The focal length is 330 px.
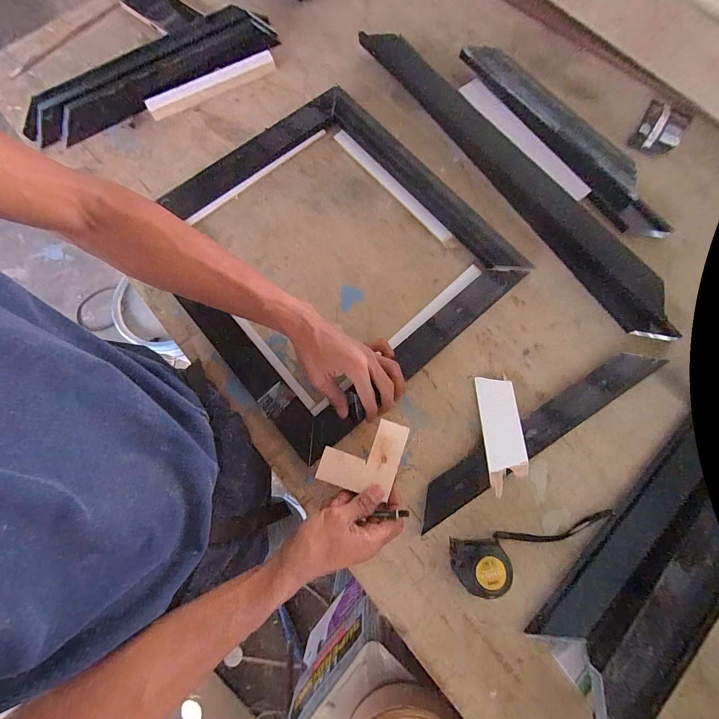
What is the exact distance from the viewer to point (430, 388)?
472mm

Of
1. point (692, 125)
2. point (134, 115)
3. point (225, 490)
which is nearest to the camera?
point (225, 490)

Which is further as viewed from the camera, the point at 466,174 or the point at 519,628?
the point at 466,174

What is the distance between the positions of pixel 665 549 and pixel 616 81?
67.3 centimetres

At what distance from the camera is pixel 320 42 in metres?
0.604

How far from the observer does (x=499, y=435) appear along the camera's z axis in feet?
1.449

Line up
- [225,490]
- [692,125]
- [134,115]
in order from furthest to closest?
[134,115], [692,125], [225,490]

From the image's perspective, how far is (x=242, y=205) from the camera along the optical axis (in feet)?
1.737

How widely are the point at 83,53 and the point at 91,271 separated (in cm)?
97.5

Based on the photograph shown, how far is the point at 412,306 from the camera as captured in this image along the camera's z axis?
19.54 inches

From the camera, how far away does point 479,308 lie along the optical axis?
474 millimetres

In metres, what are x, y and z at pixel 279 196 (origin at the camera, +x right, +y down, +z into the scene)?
(-0.130, -0.266, 0.543)

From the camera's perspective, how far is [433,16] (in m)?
0.639

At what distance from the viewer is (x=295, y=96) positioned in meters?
0.570

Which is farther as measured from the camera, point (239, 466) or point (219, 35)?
point (219, 35)

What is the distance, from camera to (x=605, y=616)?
1.236 ft

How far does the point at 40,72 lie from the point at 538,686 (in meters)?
1.205

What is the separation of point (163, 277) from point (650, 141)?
742 millimetres

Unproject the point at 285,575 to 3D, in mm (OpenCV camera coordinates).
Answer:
(-71, 208, 320)

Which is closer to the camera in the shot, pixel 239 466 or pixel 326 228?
pixel 239 466

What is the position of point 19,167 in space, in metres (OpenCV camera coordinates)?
(-0.253, -0.143, 0.248)

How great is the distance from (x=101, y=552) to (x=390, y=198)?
551 mm

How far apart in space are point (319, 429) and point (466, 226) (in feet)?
1.202
